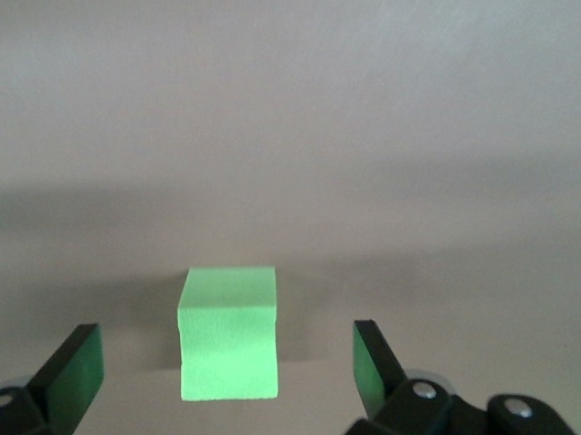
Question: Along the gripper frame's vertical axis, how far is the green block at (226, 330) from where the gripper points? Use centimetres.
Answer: down: 4.4

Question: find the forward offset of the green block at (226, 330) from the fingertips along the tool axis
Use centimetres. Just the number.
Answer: 8.3

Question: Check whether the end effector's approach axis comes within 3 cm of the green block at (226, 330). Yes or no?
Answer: No.

